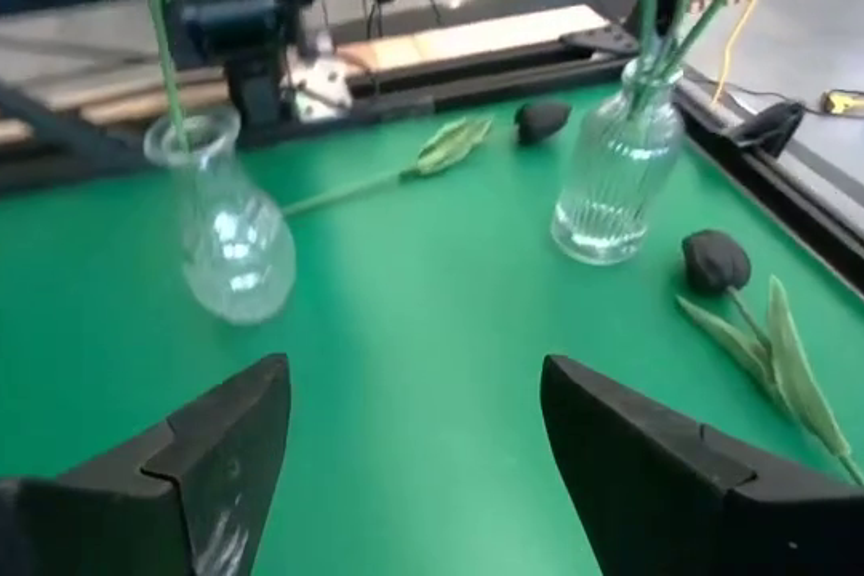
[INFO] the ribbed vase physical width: 2.3 inches
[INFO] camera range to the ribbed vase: 12.5 inches
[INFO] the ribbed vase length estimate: 4.9 inches
